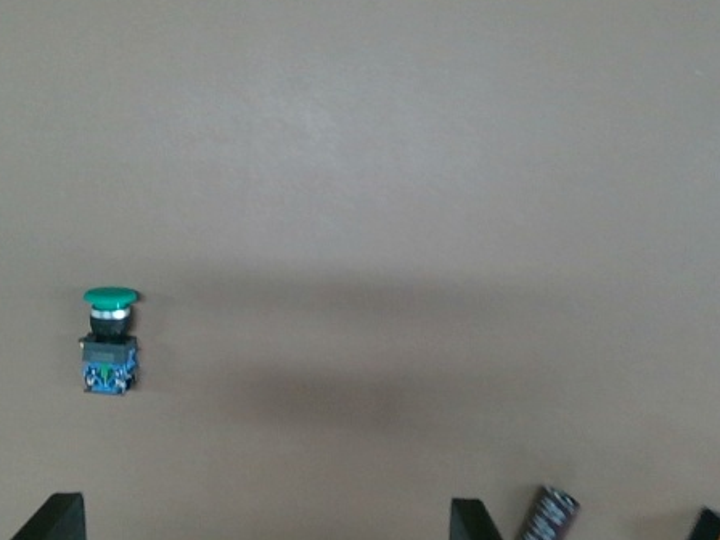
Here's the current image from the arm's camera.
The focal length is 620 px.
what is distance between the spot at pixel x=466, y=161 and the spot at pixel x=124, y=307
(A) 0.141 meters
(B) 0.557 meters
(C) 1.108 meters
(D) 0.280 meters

D

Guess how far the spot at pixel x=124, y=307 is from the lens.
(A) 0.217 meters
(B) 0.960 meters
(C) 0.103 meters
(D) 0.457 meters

D

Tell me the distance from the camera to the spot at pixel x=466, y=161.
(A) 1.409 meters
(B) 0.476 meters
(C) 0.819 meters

B

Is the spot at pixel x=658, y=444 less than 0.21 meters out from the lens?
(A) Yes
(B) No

B

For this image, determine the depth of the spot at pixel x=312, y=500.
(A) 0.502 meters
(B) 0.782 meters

A

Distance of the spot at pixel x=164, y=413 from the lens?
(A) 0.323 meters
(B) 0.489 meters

B

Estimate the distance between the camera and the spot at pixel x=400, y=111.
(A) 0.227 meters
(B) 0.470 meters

B

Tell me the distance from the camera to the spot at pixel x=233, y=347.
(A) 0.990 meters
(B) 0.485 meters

B

